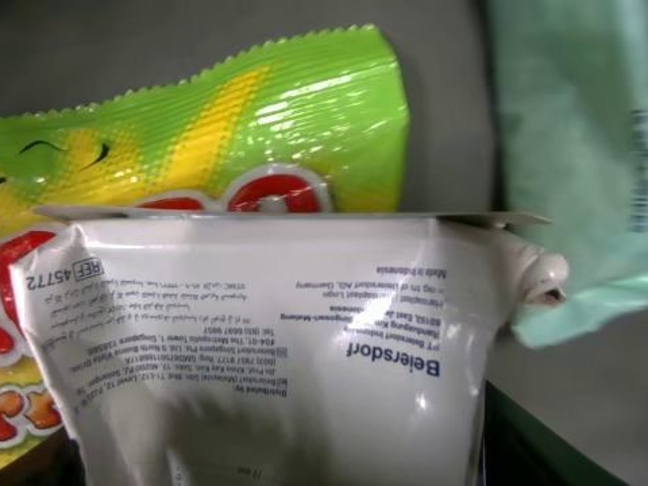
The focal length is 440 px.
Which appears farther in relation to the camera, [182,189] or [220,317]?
[182,189]

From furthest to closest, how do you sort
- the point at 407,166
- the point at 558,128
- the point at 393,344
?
1. the point at 407,166
2. the point at 558,128
3. the point at 393,344

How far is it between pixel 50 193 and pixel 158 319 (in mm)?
44

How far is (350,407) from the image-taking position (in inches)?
2.54

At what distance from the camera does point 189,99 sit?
90mm

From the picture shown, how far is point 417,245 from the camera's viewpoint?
66mm

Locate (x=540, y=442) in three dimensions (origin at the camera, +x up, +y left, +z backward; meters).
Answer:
(-0.030, -0.033, -0.067)

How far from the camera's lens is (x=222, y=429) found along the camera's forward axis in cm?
6.6

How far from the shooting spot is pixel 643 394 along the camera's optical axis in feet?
0.398

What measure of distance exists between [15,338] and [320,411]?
67 mm

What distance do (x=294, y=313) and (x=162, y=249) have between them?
23mm

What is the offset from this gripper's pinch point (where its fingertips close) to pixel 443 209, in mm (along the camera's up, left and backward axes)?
(42, -33, -12)

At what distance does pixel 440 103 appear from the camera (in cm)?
10.2

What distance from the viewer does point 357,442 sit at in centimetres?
6.4

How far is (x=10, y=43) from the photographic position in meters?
0.093

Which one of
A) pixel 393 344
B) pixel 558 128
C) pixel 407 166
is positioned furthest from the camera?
pixel 407 166

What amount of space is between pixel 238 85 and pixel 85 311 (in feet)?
0.172

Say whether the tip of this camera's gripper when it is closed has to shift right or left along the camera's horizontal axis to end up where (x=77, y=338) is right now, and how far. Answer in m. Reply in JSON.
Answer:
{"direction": "left", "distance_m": 0.033}

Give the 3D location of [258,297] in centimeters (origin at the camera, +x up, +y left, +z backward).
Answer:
(-0.8, 1.0, -6.6)

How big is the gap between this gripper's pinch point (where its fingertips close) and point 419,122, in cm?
6.8

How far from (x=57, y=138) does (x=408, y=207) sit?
79 mm

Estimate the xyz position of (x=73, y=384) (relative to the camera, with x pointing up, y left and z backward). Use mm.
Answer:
(-21, 38, -64)

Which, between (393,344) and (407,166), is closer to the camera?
(393,344)

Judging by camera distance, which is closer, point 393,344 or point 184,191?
point 393,344

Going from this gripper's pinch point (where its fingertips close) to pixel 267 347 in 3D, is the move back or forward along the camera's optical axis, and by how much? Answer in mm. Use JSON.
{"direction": "back", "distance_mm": 30}

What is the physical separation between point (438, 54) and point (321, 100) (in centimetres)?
3.2

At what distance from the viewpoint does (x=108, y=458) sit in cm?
6.6
